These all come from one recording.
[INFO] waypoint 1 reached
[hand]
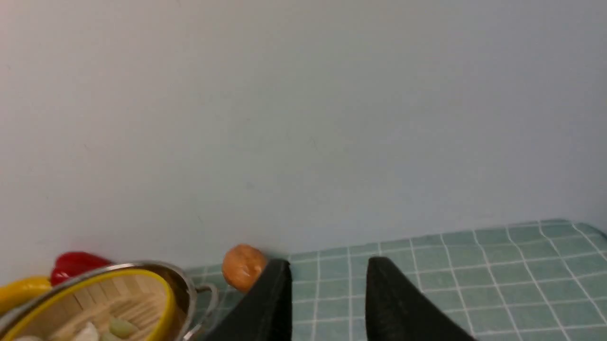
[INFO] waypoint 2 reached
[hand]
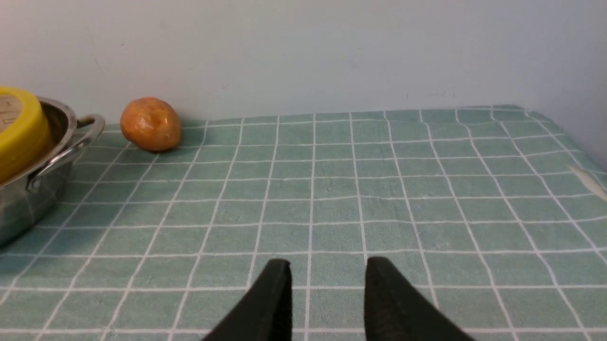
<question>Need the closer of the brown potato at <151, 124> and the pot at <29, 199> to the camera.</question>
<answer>The pot.</answer>
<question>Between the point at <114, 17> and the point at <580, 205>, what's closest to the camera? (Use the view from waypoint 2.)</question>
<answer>The point at <580, 205>.</answer>
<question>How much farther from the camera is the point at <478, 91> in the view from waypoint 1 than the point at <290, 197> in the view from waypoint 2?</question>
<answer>4.5 in.</answer>
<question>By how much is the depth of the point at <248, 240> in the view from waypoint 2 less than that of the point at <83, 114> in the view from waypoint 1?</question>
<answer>8.8 in.</answer>
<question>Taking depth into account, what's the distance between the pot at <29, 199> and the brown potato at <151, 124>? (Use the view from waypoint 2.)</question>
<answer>6.2 in.</answer>
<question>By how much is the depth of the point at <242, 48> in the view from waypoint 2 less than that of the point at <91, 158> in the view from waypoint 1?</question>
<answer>4.4 in.</answer>
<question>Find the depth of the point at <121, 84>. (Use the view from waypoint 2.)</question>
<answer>22.0 in.</answer>
